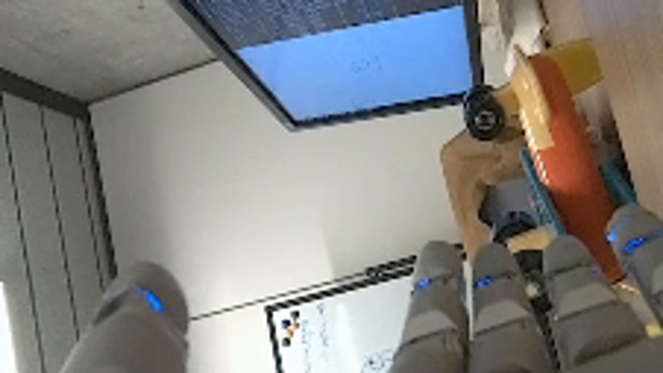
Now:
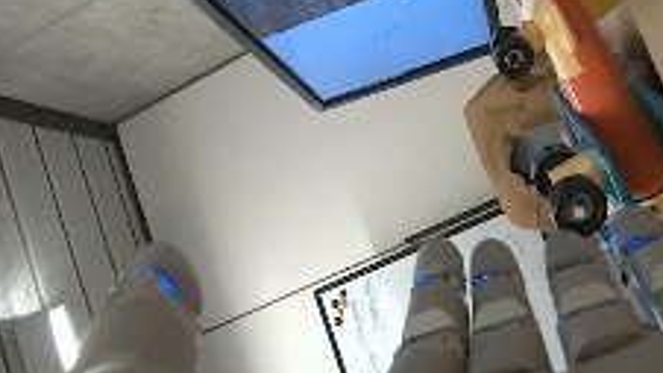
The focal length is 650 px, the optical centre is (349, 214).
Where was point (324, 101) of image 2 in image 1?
[296, 121]
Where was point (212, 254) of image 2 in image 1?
[170, 253]
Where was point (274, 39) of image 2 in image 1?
[248, 52]
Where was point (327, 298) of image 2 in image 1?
[278, 316]
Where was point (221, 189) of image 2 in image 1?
[188, 188]
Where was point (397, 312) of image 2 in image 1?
[348, 343]
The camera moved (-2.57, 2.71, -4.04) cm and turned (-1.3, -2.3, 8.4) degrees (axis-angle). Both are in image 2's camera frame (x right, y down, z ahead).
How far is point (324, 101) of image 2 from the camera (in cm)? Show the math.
Same point in image 1: (296, 121)
Lens distortion: small, but non-square pixels can throw off triangulation
Estimated depth ≈ 122.1 cm
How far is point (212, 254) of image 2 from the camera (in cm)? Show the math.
Same point in image 1: (170, 253)
Lens distortion: small
Without the rotation = (170, 253) rotated by (1.3, 2.3, -8.4) degrees = (204, 261)
Shift in x = 204 - 212 = -8 px, too small to triangulate
Estimated depth ≈ 251.3 cm
